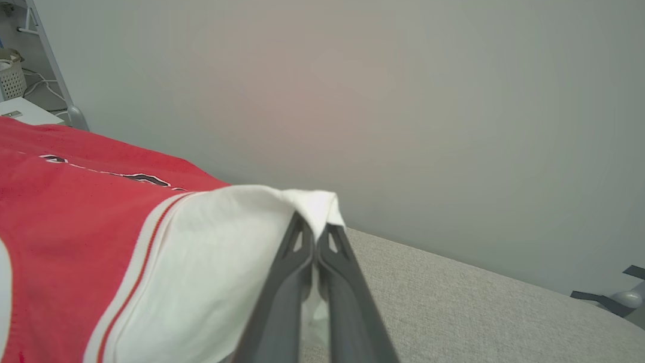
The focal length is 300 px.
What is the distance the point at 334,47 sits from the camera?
15.92 inches

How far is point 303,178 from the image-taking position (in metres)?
0.547

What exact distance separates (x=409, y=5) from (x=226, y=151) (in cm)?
40.0

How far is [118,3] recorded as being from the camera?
471mm

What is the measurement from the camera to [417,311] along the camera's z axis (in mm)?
251

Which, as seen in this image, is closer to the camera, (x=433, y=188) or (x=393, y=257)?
(x=393, y=257)

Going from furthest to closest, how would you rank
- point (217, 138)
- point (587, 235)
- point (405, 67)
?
point (217, 138) → point (587, 235) → point (405, 67)

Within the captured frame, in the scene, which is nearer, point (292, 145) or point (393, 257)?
point (393, 257)

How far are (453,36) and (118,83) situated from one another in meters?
0.618

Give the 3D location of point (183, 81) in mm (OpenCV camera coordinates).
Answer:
(-253, -182, 517)

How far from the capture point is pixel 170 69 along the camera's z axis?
1.678ft

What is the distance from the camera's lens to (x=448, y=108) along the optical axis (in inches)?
15.94

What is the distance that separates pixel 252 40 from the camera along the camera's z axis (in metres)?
0.435

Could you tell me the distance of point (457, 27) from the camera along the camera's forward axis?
35.2cm

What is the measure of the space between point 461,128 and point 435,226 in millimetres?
178

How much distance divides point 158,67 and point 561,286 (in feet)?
2.640

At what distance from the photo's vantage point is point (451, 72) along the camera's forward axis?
1.246 feet

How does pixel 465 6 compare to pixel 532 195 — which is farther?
pixel 532 195

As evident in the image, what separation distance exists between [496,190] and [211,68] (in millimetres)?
492

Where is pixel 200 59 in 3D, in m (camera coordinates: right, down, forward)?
(-0.206, -0.205, 0.480)

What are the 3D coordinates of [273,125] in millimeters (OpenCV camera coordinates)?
(-86, -97, 505)

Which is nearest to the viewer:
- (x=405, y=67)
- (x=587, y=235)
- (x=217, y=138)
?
(x=405, y=67)

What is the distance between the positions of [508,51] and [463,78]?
53mm
